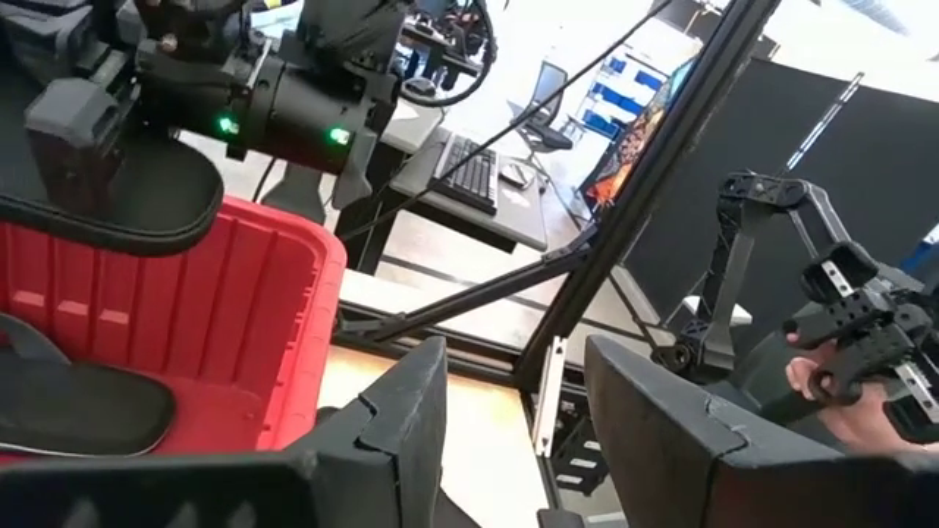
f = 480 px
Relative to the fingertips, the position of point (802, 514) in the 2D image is lower.
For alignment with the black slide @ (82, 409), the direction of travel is left.
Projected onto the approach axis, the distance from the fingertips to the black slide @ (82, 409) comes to 22.0 cm.
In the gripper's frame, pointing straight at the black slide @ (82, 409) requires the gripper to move down.
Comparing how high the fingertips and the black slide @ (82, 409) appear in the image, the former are higher.
